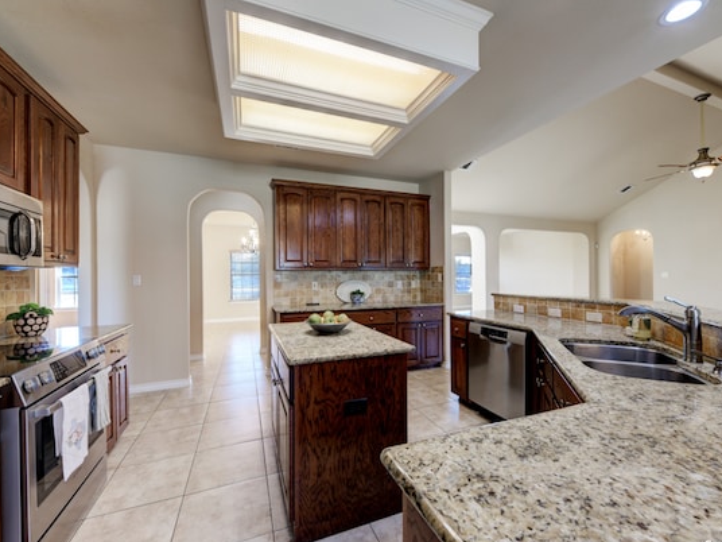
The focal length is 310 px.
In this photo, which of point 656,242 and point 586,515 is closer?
point 586,515

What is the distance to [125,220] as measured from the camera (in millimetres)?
3356

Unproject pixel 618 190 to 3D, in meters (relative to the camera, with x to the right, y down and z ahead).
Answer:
(5.55, -1.71, 6.76)

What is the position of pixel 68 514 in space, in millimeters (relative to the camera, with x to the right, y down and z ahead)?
(-1427, 1187, 1511)

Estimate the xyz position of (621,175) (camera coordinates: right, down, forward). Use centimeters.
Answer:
(514, -186, 621)

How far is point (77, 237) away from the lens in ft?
8.10

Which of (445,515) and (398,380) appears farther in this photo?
(398,380)

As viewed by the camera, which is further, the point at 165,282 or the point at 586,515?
the point at 165,282

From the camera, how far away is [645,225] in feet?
22.7

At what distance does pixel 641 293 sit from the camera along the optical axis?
8.97 m

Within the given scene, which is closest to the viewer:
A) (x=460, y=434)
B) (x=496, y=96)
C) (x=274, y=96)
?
(x=460, y=434)

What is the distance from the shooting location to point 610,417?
85 centimetres

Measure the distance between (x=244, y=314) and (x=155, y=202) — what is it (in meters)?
5.46

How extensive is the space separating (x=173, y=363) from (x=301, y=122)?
2903mm

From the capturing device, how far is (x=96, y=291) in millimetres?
3228

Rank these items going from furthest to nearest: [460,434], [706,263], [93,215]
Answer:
[706,263] > [93,215] > [460,434]

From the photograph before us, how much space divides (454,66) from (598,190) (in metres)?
6.64

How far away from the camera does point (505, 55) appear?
204cm

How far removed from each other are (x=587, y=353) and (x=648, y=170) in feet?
21.1

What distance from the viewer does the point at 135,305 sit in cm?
339

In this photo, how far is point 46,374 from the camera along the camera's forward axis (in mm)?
1389

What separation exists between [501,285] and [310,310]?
7.60 m

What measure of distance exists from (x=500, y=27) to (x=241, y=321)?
8170 mm
